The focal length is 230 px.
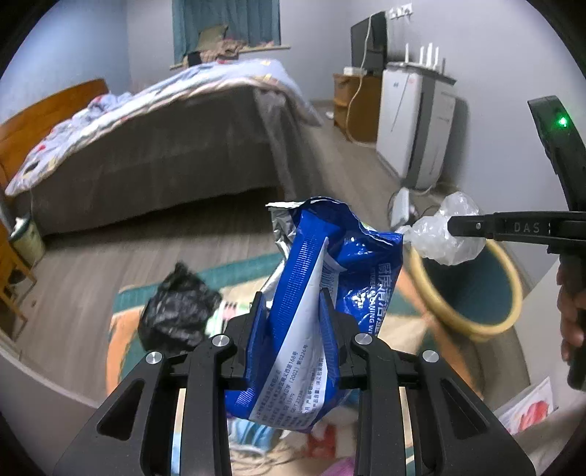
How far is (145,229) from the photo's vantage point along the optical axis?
2.738ft

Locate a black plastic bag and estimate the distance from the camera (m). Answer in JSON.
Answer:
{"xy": [176, 308], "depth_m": 0.272}

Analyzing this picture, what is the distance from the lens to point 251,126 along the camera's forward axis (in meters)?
0.600

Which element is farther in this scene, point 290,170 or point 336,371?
point 290,170

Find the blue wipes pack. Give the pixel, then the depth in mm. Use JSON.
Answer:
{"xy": [311, 304], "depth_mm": 115}

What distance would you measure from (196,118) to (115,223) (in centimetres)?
73.4

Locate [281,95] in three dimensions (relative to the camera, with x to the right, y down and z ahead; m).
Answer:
(-0.036, -0.438, 0.575)

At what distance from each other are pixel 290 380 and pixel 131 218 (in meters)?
1.140

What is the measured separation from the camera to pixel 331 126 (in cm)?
176.6

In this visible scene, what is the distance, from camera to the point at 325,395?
0.315 feet

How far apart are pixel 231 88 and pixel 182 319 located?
24.60 inches

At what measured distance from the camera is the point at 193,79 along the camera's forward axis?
581 millimetres

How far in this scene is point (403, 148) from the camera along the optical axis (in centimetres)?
90.4

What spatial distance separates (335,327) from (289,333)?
0.101 ft

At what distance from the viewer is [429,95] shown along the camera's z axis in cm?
67.1

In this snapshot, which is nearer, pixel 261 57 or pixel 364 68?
pixel 364 68

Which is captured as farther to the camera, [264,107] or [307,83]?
[307,83]

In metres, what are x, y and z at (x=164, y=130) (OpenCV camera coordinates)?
(-0.422, -0.366, 0.587)

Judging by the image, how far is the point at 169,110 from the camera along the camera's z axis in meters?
0.556
